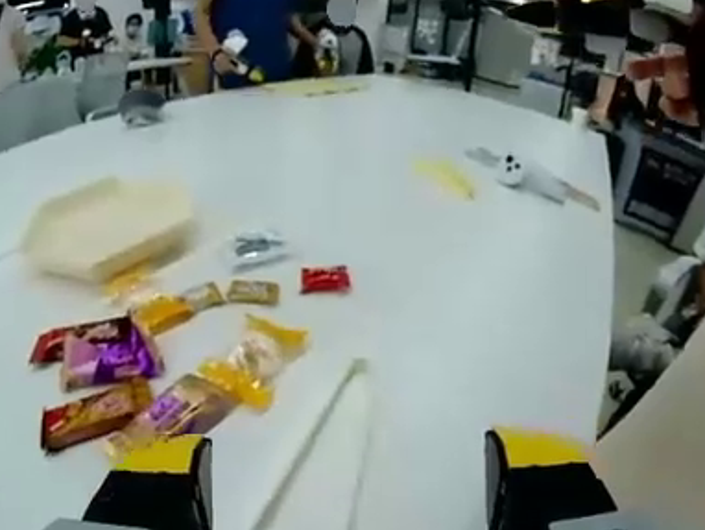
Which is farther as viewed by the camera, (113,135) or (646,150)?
(646,150)

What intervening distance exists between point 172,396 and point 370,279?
20.9 cm

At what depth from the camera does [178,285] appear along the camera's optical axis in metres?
0.33

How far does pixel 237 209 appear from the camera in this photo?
1.497 ft

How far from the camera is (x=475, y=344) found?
0.992 feet

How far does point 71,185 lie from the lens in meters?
0.49

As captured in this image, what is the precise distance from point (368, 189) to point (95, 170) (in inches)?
18.06

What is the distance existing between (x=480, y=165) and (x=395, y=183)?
23.2cm

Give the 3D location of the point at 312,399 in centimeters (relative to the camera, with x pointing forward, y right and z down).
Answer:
(24.5, -2.5, 8.8)

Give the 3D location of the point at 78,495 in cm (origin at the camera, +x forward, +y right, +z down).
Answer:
(15.4, -15.5, 13.4)

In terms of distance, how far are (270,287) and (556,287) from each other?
0.29 m

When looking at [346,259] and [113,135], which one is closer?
[346,259]

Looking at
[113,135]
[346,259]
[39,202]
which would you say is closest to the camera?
[346,259]

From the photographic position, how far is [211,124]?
0.80 m

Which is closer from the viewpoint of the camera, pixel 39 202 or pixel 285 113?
pixel 39 202

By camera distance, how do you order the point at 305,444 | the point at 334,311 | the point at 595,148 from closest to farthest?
the point at 305,444 < the point at 334,311 < the point at 595,148

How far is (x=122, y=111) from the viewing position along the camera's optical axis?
0.75 meters

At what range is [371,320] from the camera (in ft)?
1.04

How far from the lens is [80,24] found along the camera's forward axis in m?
2.52

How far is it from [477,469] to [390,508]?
0.196ft

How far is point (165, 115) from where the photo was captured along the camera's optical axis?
2.887 ft

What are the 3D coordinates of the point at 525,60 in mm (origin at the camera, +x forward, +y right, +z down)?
(4704, 2514, -2926)

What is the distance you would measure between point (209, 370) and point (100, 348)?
8.4 cm
